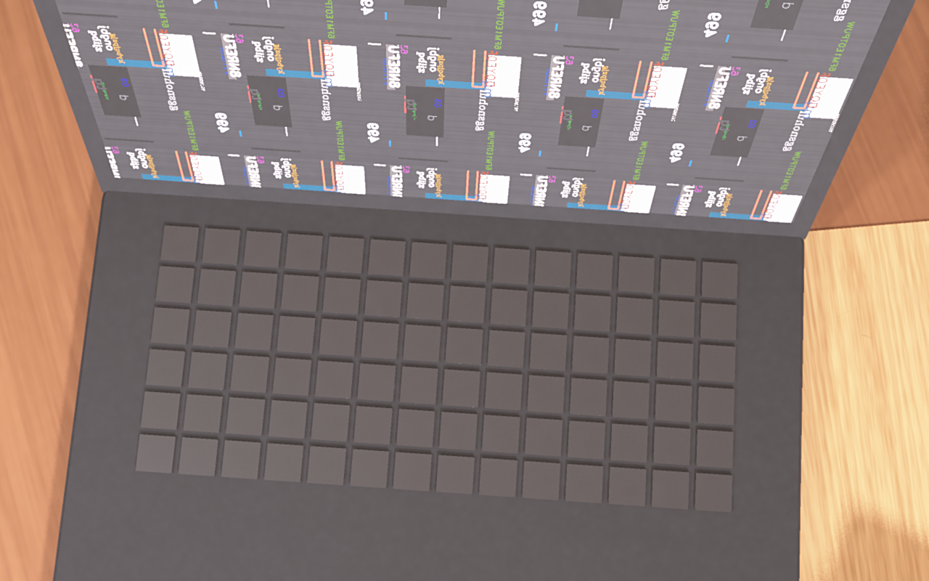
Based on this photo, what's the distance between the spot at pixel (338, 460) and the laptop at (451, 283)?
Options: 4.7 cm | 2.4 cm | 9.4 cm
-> 9.4 cm
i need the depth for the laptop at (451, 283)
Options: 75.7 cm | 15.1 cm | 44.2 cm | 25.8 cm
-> 44.2 cm
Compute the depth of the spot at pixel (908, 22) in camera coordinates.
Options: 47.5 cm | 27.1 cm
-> 47.5 cm
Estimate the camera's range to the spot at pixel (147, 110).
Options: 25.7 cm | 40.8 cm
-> 40.8 cm
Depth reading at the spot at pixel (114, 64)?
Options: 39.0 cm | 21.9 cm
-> 39.0 cm
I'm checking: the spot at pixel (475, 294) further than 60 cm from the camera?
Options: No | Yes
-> No
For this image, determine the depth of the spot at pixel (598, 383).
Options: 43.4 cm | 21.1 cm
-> 43.4 cm
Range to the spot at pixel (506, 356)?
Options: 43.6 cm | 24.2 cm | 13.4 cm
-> 43.6 cm
